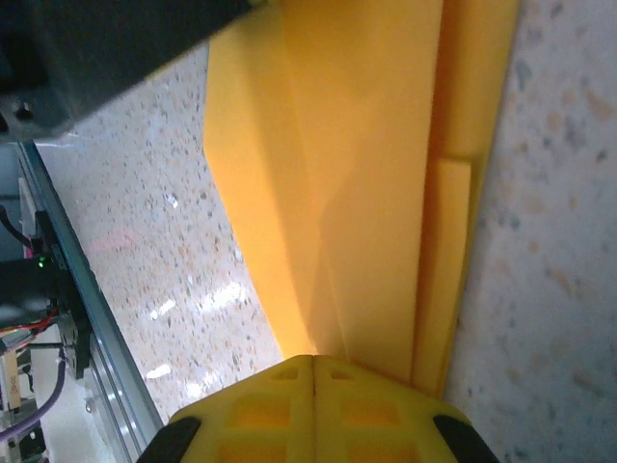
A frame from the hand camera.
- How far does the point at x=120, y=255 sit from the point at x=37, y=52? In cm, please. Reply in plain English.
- roughly 18.6 centimeters
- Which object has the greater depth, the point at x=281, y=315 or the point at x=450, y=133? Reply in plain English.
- The more distant is the point at x=281, y=315.
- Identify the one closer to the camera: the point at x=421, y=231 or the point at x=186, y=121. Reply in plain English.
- Looks like the point at x=421, y=231.
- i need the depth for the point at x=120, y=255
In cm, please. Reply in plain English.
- The point at x=120, y=255 sits about 22.6 centimeters away.
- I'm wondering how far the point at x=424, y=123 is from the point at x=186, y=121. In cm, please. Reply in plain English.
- Roughly 10.4 centimeters.
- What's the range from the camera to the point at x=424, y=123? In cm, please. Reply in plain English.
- Roughly 6.9 centimeters from the viewpoint.
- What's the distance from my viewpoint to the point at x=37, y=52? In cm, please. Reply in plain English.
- Maybe 6.0 centimeters.
